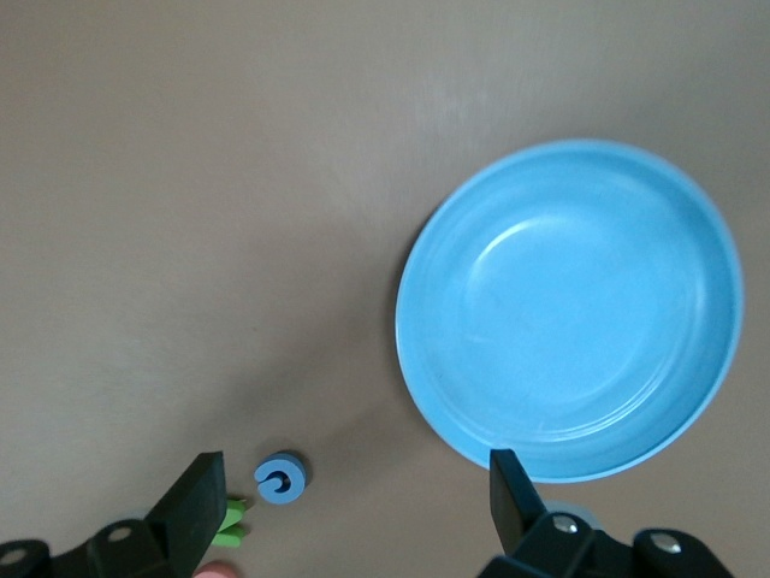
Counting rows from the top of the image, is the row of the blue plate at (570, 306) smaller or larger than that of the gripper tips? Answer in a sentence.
The row number is smaller for the blue plate at (570, 306).

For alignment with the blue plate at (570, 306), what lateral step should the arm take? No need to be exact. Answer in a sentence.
The left/right gap between the gripper fingers and the blue plate at (570, 306) measures 12 cm right.

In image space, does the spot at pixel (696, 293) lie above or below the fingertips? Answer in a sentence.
The spot at pixel (696, 293) appears above the fingertips in the 2D image.

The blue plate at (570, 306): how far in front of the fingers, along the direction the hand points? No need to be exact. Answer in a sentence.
Along the tool axis, the blue plate at (570, 306) sits beyond the tool tip by 12 cm.

